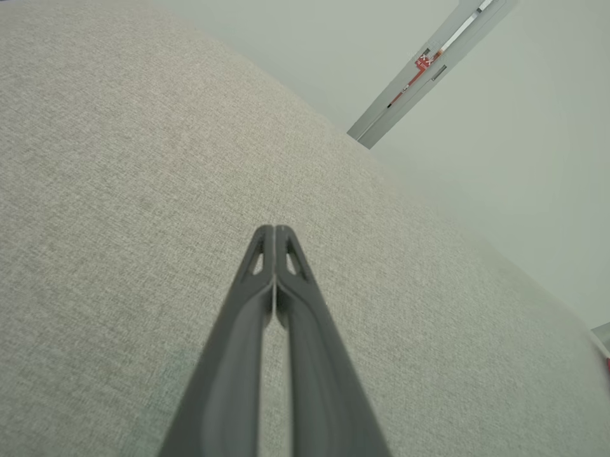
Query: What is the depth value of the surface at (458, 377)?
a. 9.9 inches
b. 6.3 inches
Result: a
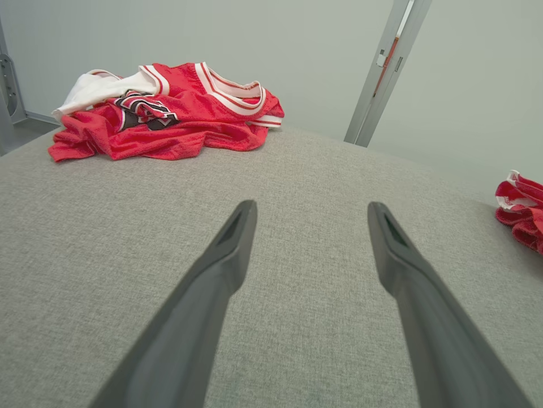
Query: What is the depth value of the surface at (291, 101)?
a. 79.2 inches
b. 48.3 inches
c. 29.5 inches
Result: c
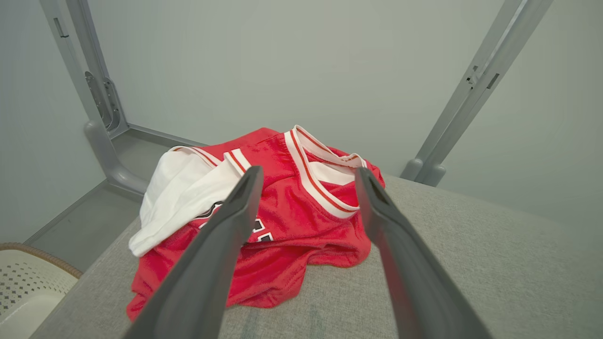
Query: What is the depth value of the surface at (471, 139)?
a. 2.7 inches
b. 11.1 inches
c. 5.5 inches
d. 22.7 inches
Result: d
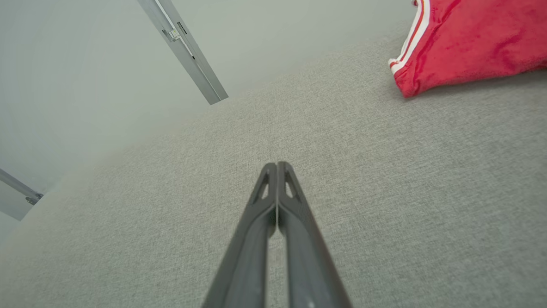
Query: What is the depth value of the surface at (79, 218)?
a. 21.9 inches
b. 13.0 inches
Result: b
